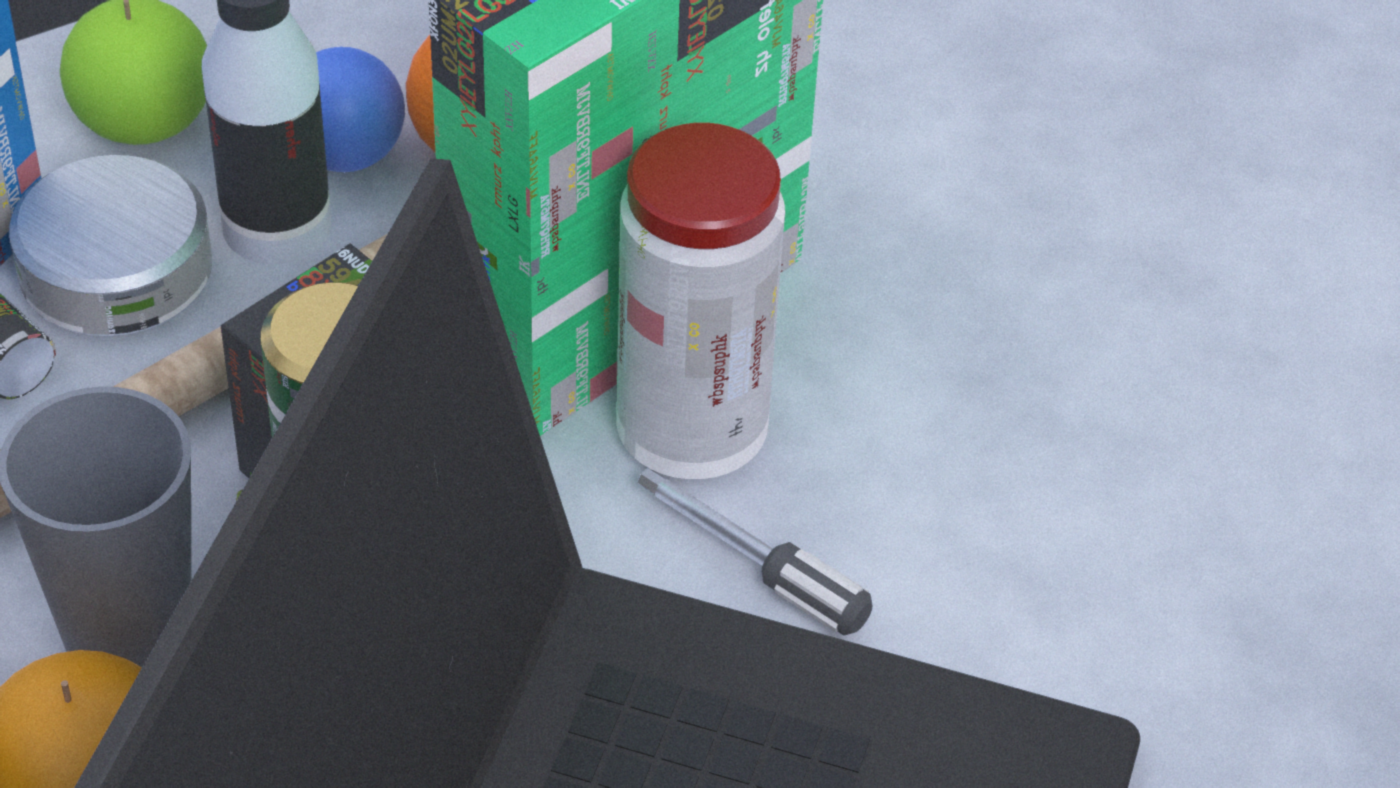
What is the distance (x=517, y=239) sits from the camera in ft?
3.75

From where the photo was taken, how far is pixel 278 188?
49.49 inches

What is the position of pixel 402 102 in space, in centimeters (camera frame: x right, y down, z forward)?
(-13.5, -13.2, 131.4)

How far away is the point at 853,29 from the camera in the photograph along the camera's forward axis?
141.0 cm

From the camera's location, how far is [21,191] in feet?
4.18

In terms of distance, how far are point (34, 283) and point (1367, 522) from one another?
0.58 metres

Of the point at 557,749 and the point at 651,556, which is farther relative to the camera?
the point at 651,556

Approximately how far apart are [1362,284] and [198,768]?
63.5cm

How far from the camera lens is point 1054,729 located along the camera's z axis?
3.681 ft

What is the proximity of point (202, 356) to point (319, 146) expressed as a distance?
11.0 centimetres

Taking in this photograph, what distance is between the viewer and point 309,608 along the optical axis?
952 mm

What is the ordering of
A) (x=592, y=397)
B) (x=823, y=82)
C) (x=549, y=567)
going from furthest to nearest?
1. (x=823, y=82)
2. (x=592, y=397)
3. (x=549, y=567)

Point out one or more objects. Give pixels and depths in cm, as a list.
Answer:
- cup (101,482): 112.1 cm
- can (111,245): 124.7 cm

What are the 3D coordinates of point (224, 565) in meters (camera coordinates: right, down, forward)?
(-0.148, 0.053, 0.898)

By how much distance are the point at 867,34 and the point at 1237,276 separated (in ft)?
0.74

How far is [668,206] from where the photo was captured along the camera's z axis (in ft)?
3.63

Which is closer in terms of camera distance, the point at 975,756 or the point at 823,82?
the point at 975,756

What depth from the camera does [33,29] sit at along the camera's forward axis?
91.38 inches
